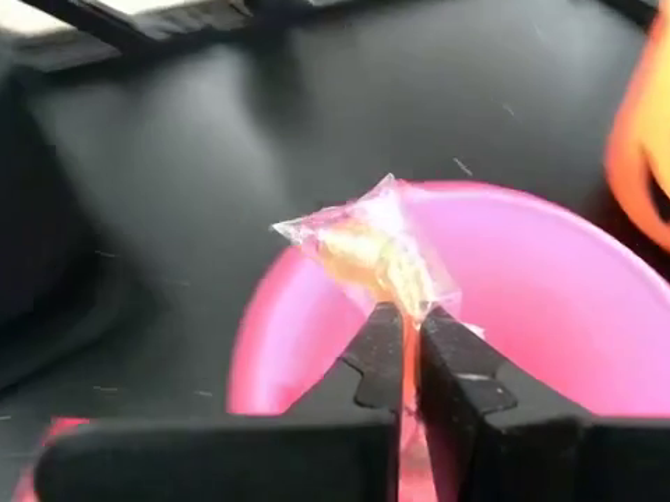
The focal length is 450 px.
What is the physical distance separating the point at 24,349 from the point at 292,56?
33.8cm

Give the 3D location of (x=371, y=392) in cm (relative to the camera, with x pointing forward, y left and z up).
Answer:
(6.3, -0.5, -2.0)

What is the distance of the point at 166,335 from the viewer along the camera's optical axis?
282 millimetres

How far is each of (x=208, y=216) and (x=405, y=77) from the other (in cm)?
22.9

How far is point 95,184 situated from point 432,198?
28.9 centimetres

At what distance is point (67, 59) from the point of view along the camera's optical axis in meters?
0.447

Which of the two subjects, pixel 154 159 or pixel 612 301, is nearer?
pixel 612 301

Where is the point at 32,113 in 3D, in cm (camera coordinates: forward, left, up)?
(22.3, 14.3, 6.5)

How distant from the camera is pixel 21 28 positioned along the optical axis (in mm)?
485

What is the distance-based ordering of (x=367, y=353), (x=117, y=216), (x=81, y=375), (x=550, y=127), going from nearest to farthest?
(x=367, y=353)
(x=81, y=375)
(x=117, y=216)
(x=550, y=127)

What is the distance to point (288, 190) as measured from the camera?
0.346 meters

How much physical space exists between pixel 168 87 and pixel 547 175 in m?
0.348

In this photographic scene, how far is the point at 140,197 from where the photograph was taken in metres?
0.351

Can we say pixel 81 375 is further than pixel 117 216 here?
No

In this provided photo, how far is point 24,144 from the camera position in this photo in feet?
0.722

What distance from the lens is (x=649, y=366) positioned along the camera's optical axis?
0.160 meters

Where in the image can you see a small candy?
[367, 250]

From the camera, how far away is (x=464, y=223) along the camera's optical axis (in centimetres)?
18.9
